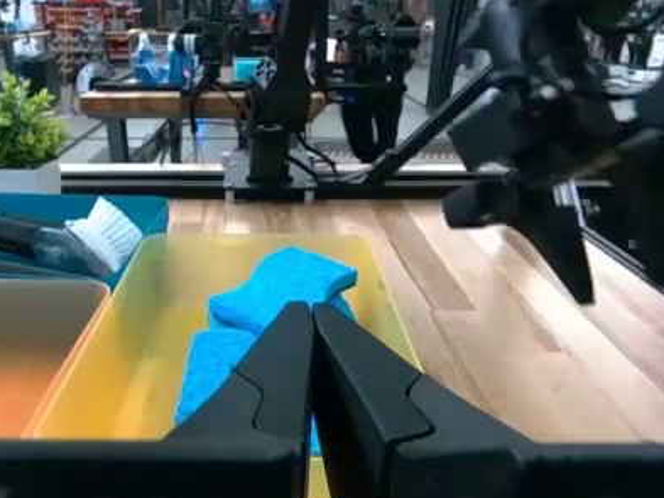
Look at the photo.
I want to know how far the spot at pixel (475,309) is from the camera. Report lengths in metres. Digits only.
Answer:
0.518
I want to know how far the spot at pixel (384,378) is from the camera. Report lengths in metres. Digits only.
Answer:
0.075
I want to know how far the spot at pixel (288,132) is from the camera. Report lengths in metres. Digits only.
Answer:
0.751
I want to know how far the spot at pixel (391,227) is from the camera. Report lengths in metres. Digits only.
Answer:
0.707
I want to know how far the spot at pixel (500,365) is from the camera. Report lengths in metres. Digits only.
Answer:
0.437
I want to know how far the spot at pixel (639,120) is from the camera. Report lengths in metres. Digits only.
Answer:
0.310
